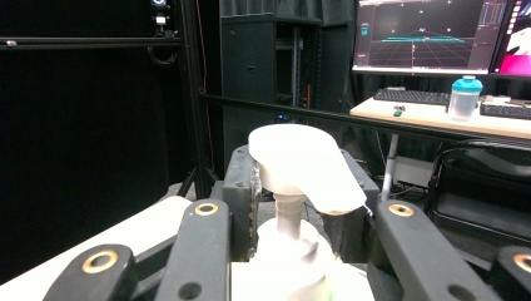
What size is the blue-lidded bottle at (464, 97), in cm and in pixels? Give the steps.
Actual size ≈ 16.5 cm
Edge pixels: (458, 121), (470, 76)
Size in the image = √((470 - 458)² + (121 - 76)²) = 47 px
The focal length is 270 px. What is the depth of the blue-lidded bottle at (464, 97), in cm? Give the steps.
Depth = focal length × actual size / size in the image = 270 × 16.5 / 47 = 94.8 cm
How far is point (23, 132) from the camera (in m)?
1.017
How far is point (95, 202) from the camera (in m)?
1.327
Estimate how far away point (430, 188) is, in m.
1.092
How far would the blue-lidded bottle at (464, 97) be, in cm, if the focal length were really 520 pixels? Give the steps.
Depth = focal length × actual size / size in the image = 520 × 16.5 / 47 = 182.6 cm
